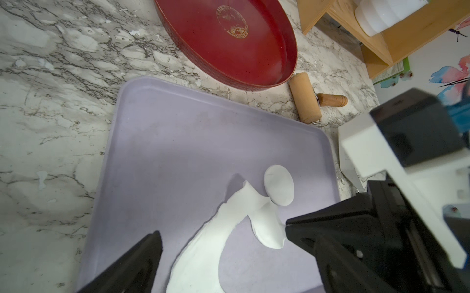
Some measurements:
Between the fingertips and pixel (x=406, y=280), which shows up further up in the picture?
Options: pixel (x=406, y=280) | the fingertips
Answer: the fingertips
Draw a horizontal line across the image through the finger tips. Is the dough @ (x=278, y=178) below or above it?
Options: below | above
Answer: above
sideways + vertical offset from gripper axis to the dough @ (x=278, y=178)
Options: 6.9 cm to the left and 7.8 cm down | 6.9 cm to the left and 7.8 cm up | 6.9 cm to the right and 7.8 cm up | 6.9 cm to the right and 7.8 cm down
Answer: 6.9 cm to the right and 7.8 cm down
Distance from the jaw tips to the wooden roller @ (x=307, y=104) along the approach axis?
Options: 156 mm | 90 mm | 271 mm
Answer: 271 mm
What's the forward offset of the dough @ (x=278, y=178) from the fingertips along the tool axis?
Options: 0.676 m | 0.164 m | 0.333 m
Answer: 0.164 m
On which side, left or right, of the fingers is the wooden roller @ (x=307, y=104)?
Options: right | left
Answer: right
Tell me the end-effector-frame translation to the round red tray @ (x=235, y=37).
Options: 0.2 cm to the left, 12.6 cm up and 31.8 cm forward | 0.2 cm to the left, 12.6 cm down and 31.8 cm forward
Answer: 0.2 cm to the left, 12.6 cm up and 31.8 cm forward
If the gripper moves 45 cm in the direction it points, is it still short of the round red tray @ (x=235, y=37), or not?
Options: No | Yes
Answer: No
